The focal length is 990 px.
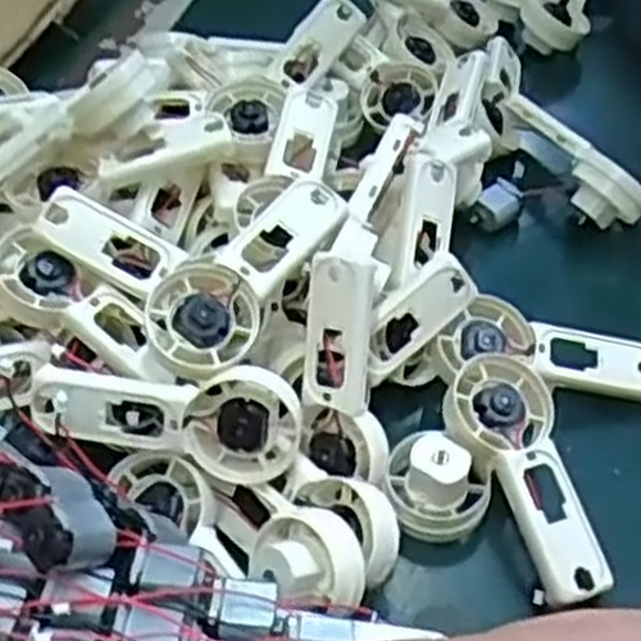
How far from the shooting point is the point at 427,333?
0.384 m

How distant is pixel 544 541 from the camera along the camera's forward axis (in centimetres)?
34.3

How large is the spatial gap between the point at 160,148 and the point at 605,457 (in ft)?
0.724

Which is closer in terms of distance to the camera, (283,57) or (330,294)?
(330,294)

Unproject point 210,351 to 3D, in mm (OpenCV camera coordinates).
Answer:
(-39, 11, 353)

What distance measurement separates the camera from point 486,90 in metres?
0.503

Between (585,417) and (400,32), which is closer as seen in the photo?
(585,417)

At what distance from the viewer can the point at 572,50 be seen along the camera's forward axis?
555 mm

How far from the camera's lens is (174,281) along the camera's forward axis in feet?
1.184

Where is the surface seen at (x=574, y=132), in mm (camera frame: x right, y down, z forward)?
(122, -90, 470)

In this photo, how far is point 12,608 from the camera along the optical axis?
0.946 ft

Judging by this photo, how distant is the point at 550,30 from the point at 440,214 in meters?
0.200

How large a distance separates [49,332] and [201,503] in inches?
3.55

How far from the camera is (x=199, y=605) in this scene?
0.956 feet

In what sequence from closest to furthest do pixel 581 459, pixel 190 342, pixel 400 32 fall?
1. pixel 190 342
2. pixel 581 459
3. pixel 400 32

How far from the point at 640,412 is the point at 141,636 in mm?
225

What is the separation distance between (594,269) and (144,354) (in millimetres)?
222

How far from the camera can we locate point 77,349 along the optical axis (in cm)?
37.4

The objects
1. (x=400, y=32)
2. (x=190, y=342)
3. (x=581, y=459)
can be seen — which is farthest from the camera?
(x=400, y=32)

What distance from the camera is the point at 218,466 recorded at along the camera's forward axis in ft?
1.151

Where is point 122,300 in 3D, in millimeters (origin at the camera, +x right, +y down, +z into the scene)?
(-74, -8, 378)

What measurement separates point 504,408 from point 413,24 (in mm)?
259

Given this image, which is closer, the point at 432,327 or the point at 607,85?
the point at 432,327
